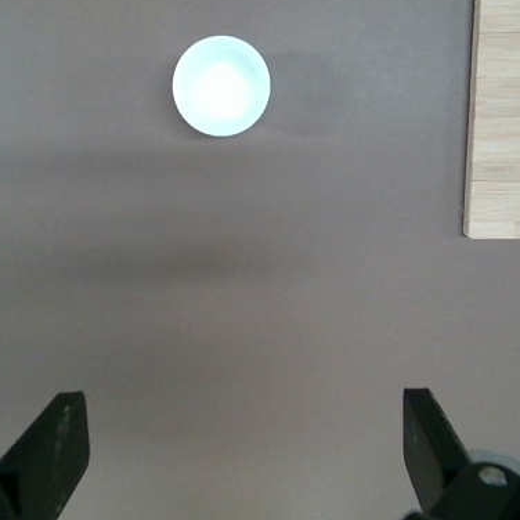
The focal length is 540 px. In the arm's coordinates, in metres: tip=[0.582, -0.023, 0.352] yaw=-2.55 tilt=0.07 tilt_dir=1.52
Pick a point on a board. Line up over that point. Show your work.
Board: at (511, 144)
Going straight down, the gripper lands at: (281, 201)
Offset right in the picture ≈ 0.210 m
Offset up in the picture ≈ 0.053 m
Picture right, in the arm's axes = (cos(yaw), sin(yaw)) = (cos(-2.55), sin(-2.55)) = (-0.830, -0.558)
Picture up, in the arm's axes = (-sin(yaw), cos(yaw)) = (0.558, -0.830)
Move = offset right × picture right + offset up × picture up = 0.210 × (-0.830, -0.558) + 0.053 × (0.558, -0.830) = (-0.145, -0.161) m
Target = tip + move = (0.582, -0.023) + (-0.145, -0.161) = (0.437, -0.184) m
Length of the move = √((-0.145)² + (-0.161)²) = 0.217 m
Lined up before moving (within 0.02 m)? 0.217 ≥ 0.02, so no
